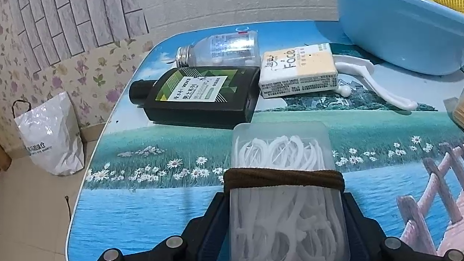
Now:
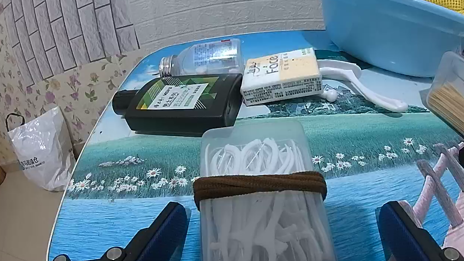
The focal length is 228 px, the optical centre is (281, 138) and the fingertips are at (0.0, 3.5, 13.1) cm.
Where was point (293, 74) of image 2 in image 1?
[310, 70]
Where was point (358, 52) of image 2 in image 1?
[371, 47]
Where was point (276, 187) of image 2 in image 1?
[302, 182]
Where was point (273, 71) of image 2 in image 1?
[291, 66]
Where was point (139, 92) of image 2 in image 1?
[157, 82]
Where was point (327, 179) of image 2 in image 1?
[343, 175]
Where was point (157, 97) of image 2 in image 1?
[176, 89]
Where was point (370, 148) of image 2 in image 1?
[381, 144]
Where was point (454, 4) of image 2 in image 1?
out of view
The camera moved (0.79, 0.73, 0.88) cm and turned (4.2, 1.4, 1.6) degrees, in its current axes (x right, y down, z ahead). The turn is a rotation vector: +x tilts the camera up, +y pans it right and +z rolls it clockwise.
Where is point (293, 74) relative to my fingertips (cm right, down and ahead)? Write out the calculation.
In image 1: (310, 70)
Lens distortion: small
Corrected for the turn = (310, 70) rotated by (-4.2, -1.4, -1.6) degrees = (302, 87)
Disparity in y = 87 - 74 = 13 px
Pixels from centre = 87 - 138 = -51 px
Depth = (focal length × move down - pixels from centre × move ahead) / disparity = (228 × 0.73 - (-51) × 0.88) / 13 = (166.44 - (-44.88)) / 13 = 211.32 / 13 = 16.3 cm
Right of the camera ≈ 0.9 cm
Down from the camera ≈ -4.7 cm
Offset = (right, down, depth) - fingertips = (0.9, -4.7, 16.3) - (0.0, 3.5, 13.1) = (0.9, -8.2, 3.2) cm
Between the fingers? no
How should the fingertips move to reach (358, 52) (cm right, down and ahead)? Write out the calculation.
In image 1: (371, 47)
Lens distortion: too large to triangulate
Depth by eye ≈ 23.4 cm
Right of the camera ≈ 8.7 cm
Down from the camera ≈ -9.8 cm
Offset = (right, down, depth) - fingertips = (8.7, -9.8, 23.4) - (0.0, 3.5, 13.1) = (8.7, -13.3, 10.3) cm
Between the fingers? no
